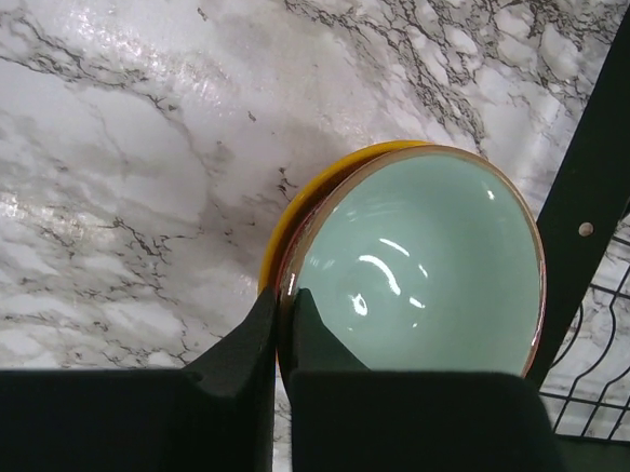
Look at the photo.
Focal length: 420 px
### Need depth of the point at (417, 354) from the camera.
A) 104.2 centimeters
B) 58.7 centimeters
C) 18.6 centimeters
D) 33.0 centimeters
C

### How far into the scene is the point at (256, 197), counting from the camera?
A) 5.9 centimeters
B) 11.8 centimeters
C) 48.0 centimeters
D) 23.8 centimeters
D

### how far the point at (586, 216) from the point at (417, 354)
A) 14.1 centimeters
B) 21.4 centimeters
A

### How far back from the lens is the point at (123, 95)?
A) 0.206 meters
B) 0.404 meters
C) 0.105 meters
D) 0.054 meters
A

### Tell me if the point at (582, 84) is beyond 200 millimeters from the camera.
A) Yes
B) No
A

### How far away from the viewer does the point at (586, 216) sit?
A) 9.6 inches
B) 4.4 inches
A

